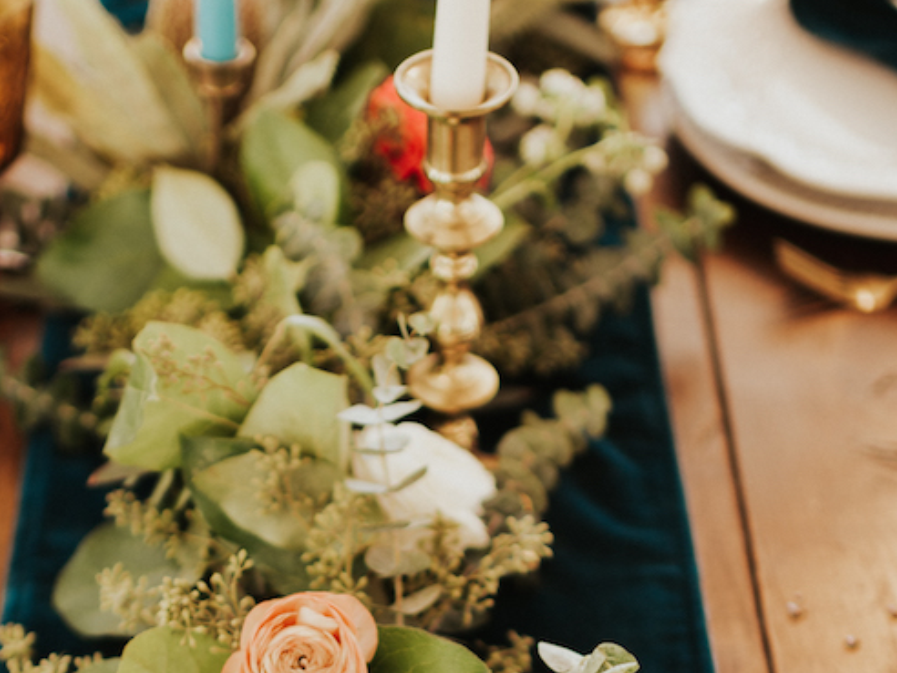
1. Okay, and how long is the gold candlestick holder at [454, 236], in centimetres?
16.9cm
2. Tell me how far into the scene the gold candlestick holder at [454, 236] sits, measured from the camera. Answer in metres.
1.144m
